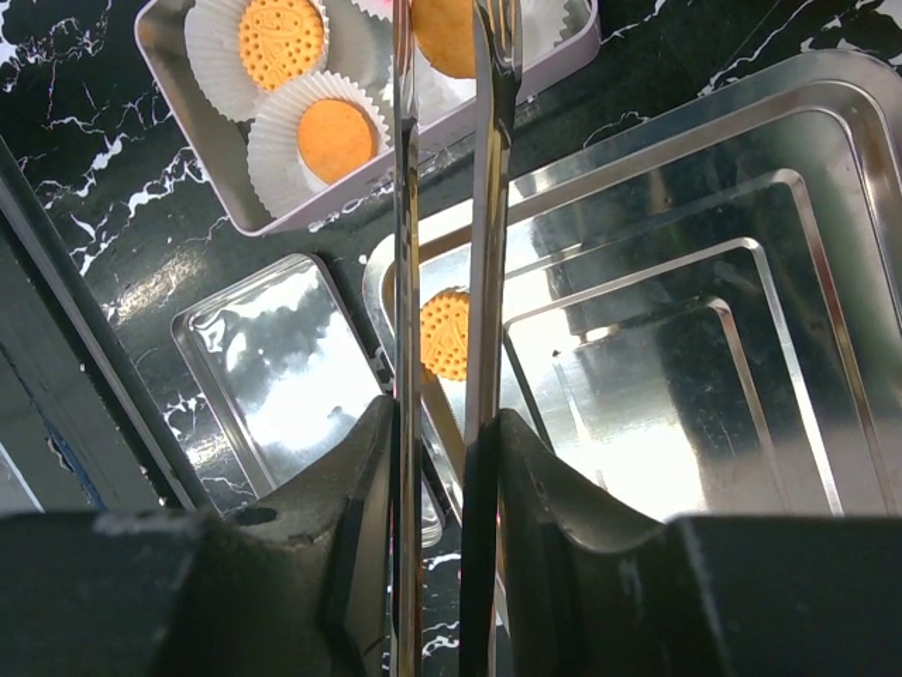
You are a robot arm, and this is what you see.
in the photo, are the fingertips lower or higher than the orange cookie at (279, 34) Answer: The fingertips are lower in the photo.
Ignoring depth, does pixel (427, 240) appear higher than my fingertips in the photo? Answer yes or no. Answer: Yes.
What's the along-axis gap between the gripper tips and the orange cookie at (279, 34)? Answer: Estimated 21.3 centimetres.
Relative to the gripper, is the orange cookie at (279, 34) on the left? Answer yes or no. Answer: Yes.
